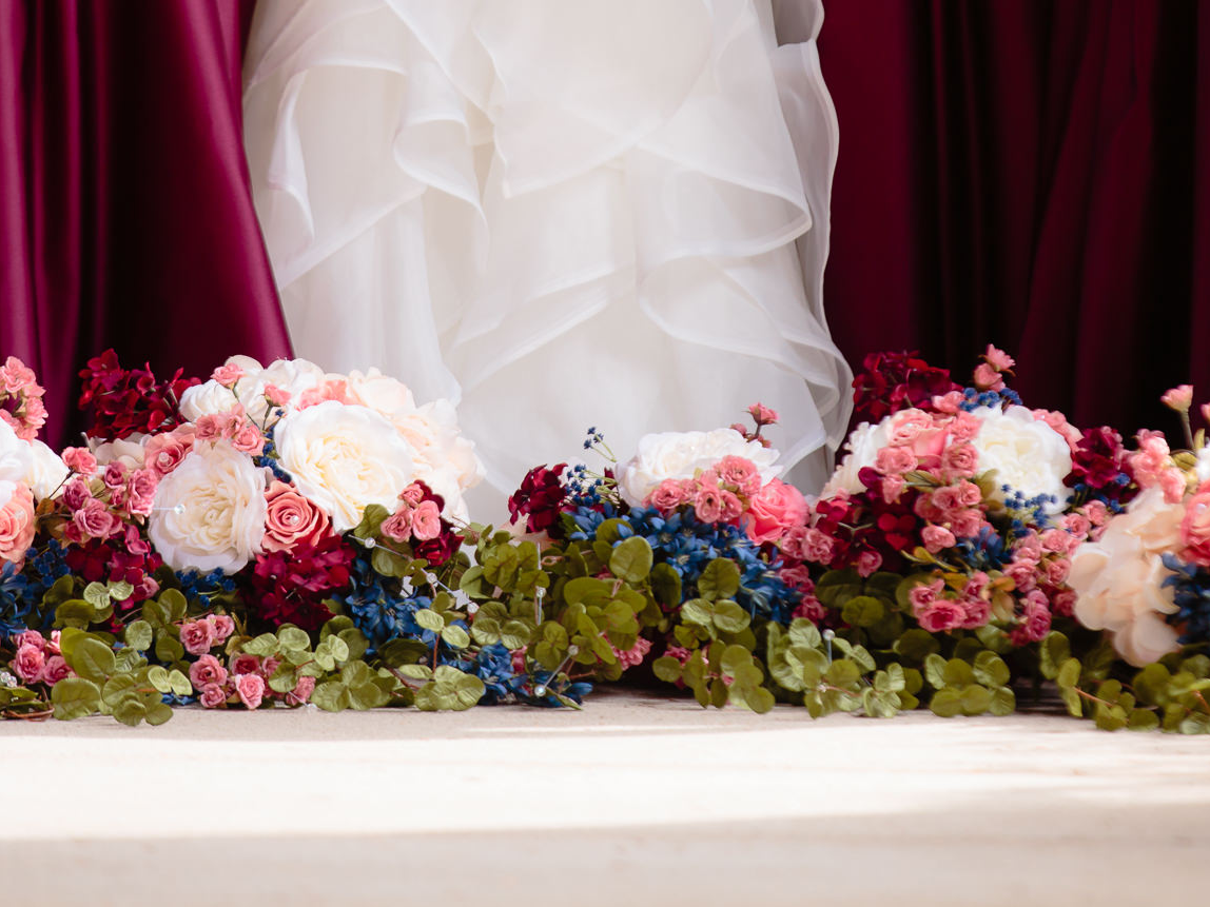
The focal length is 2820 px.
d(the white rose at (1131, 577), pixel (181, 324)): 0.98 m.
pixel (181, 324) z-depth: 2.75 m.
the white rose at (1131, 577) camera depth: 2.29 m.
